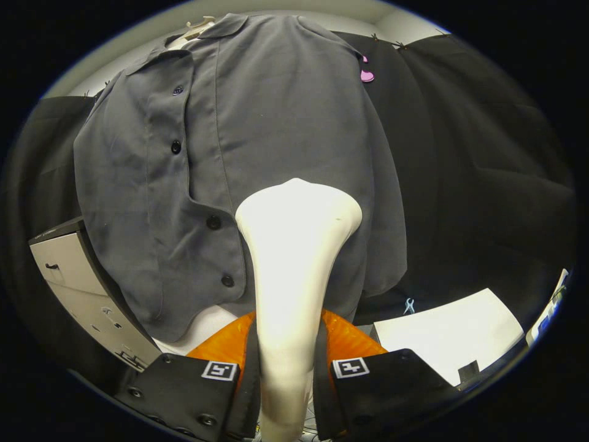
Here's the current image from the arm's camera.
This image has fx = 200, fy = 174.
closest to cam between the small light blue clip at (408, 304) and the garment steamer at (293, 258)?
The garment steamer is closest.

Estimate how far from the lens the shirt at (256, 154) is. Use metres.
Depth: 0.19 m.

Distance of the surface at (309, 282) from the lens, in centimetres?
Approximately 11 cm.

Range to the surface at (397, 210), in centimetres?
Somewhere near 23 cm.

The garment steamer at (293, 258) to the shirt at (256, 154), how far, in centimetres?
About 13 cm, straight-line.

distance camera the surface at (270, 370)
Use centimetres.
That's 8 cm.

